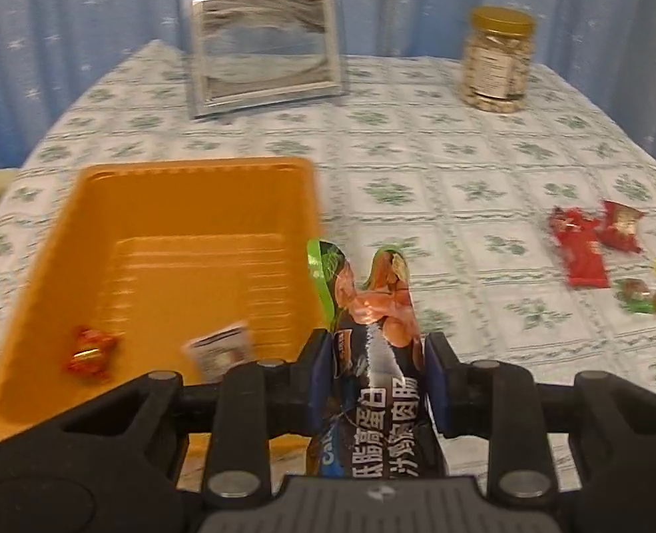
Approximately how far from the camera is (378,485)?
0.210 ft

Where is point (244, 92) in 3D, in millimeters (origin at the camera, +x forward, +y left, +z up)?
(615, 113, 224)

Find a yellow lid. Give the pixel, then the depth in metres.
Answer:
(503,22), 0.589 metres

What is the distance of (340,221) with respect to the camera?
0.467 meters

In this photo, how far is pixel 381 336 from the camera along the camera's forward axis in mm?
145

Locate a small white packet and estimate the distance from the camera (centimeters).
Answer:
(220, 348), 32.6 centimeters

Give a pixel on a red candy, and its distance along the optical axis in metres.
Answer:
(90,352), 0.318 metres

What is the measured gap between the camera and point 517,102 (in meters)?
0.654

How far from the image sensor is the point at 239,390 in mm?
94

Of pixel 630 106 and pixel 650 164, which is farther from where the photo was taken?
pixel 630 106

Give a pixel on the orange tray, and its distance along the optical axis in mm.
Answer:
(80,226), 375 mm

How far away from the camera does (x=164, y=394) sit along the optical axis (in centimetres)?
9.2

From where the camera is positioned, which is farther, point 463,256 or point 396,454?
point 463,256

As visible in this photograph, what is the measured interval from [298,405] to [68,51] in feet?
3.298

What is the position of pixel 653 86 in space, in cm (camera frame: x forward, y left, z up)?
(87.7, -71.9, 39.0)

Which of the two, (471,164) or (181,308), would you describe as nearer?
(181,308)

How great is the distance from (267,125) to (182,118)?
0.391ft

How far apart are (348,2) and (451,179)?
457 millimetres

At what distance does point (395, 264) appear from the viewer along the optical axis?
0.165m

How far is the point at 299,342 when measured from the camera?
1.148 ft

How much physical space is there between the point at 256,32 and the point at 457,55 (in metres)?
0.489
